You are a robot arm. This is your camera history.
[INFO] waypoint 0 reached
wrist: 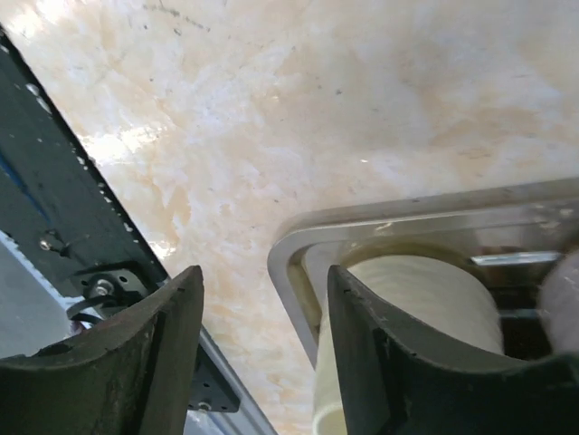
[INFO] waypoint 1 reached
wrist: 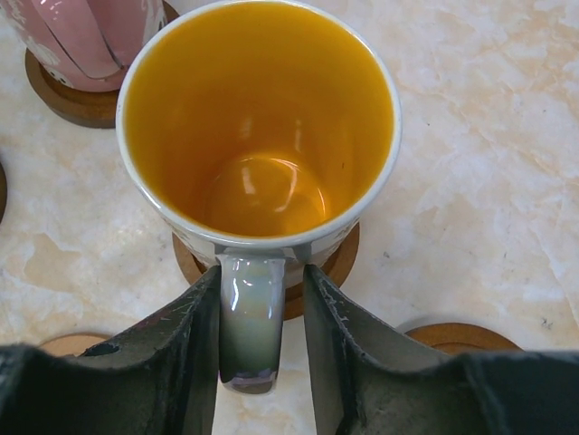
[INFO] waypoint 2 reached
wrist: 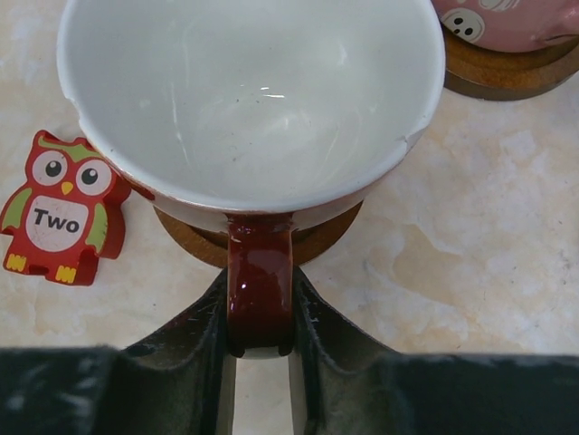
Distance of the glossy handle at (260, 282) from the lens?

0.107 m.

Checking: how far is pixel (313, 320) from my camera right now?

0.094 m.

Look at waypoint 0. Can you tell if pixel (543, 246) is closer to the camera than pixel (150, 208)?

Yes.

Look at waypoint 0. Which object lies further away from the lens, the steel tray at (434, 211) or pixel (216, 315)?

Pixel (216, 315).

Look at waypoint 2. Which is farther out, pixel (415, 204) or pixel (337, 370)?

Pixel (415, 204).

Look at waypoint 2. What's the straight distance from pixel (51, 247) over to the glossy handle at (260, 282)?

0.123 m.

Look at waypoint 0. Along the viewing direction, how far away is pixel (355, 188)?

0.206 m.

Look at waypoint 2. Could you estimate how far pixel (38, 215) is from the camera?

0.179 m.

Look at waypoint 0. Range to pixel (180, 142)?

0.213 m.

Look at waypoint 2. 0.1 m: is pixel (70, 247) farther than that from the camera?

Yes.

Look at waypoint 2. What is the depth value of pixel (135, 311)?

0.188 m.

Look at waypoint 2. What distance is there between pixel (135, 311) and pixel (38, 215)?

0.064 m.

